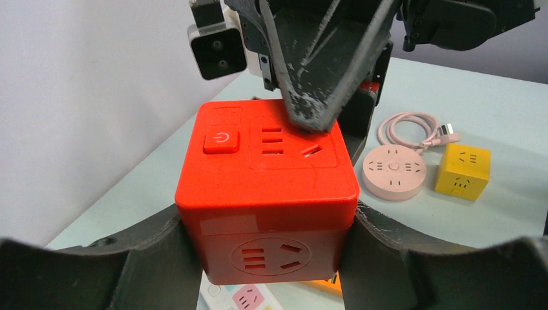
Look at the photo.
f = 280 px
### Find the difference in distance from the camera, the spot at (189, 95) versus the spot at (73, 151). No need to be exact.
17cm

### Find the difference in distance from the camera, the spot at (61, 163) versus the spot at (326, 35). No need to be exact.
38cm

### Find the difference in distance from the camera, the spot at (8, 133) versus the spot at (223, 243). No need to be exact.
33cm

